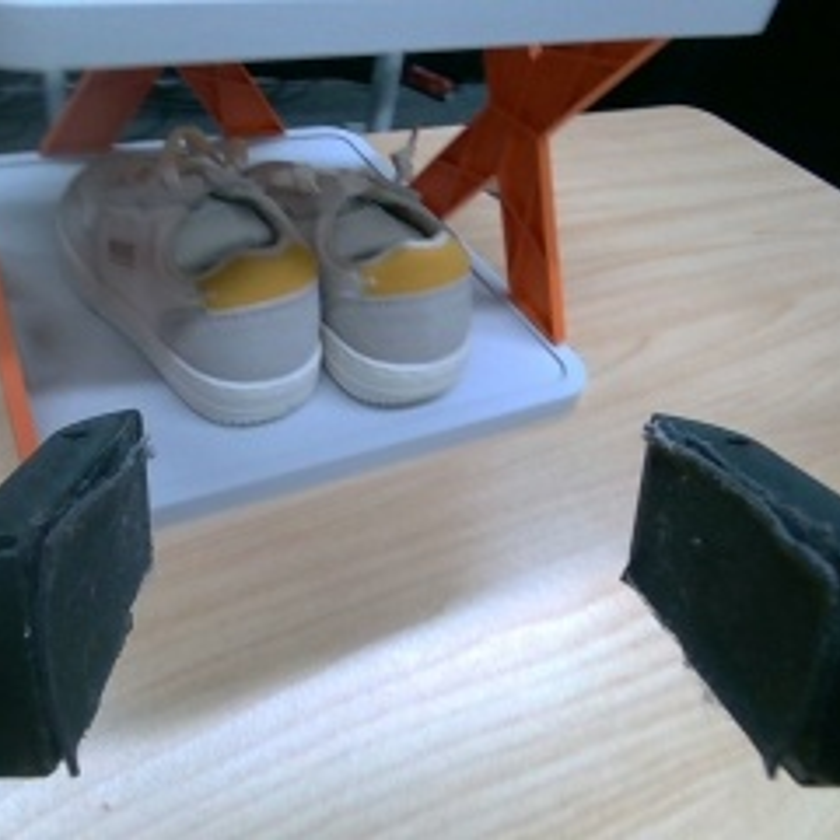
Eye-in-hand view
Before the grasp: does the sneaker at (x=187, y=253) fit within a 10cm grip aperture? Yes.
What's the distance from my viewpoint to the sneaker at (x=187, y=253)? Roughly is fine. 11in.
